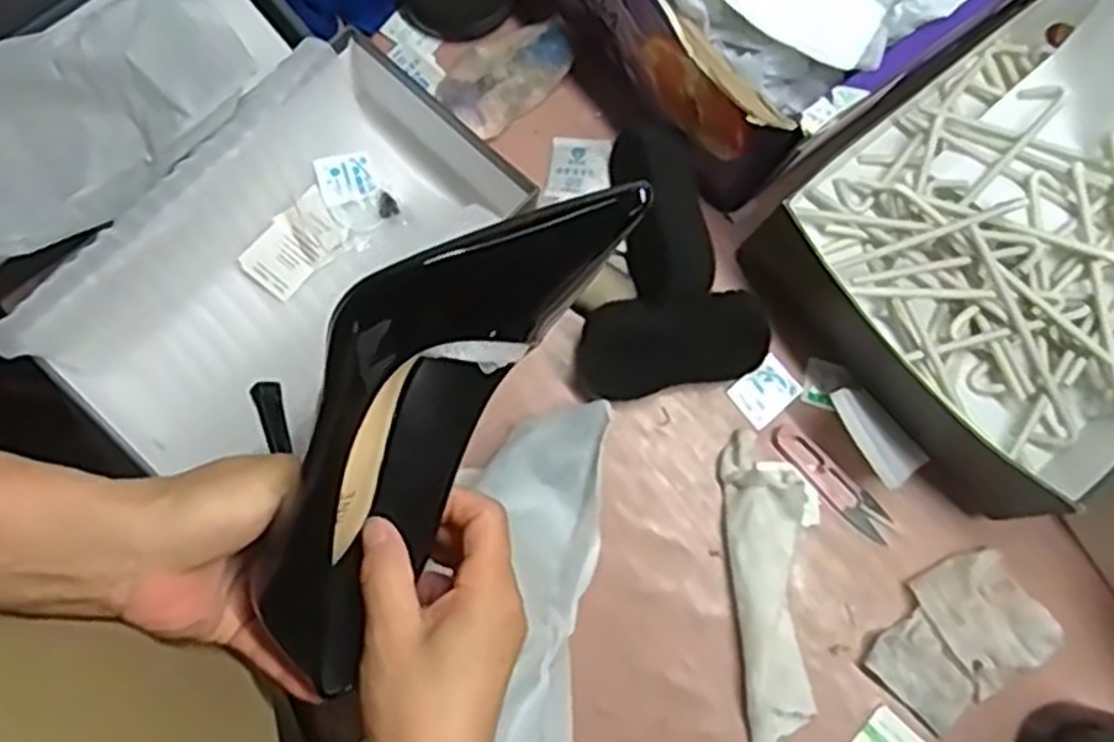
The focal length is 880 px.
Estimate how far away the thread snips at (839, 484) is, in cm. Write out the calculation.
Endpoints: (774, 431), (887, 537)
Physical size ~ 10.9 cm
Apparent size = sqrt((887 - 774)**2 + (537 - 431)**2) = 155 px
Depth = focal length * physical size / apparent size = 880 * 10.9 / 155 = 61.9 cm
